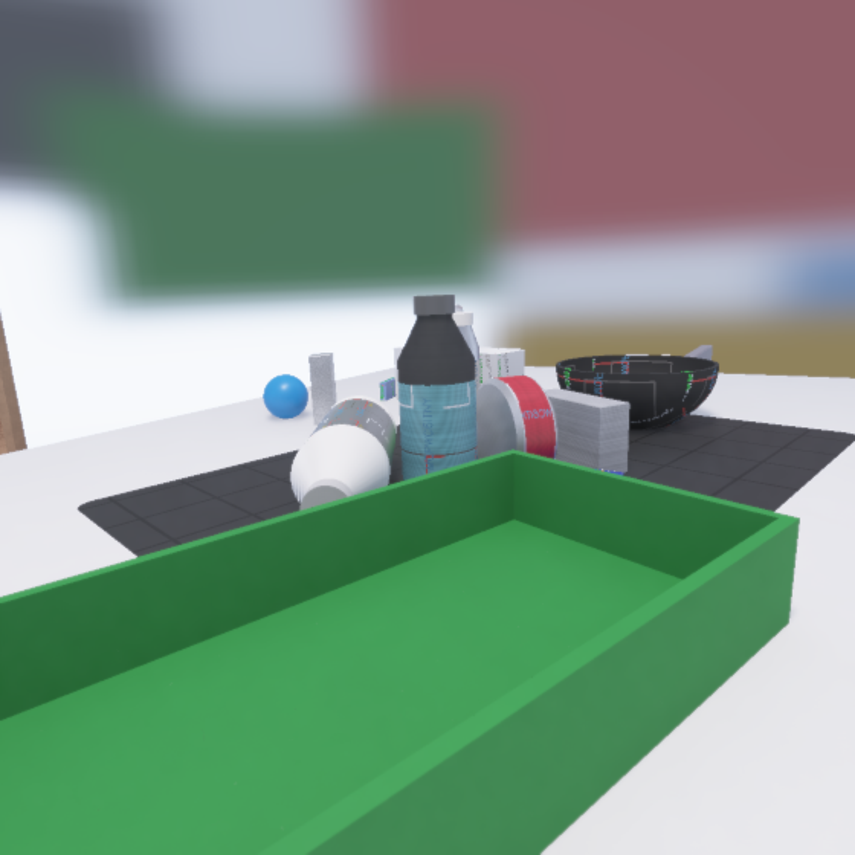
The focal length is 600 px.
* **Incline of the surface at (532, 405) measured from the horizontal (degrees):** 52
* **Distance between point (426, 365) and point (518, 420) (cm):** 8
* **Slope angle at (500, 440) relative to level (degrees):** 90
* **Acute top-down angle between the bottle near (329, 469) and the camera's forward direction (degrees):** 0
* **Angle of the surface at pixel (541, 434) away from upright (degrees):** 8
